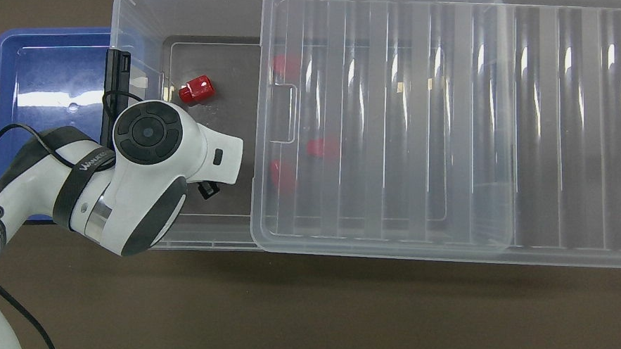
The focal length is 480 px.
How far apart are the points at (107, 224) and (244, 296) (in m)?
0.38
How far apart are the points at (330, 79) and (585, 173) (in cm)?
38.2
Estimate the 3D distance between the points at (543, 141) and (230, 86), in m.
0.51
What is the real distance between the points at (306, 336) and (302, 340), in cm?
0.9
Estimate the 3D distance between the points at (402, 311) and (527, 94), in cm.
41.1
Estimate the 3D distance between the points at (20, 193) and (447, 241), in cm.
52.6
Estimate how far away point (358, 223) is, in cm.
66.6
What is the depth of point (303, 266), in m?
0.84
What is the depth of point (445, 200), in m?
0.66
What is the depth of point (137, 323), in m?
0.82
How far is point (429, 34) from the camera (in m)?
0.69
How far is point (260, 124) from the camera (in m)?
0.68
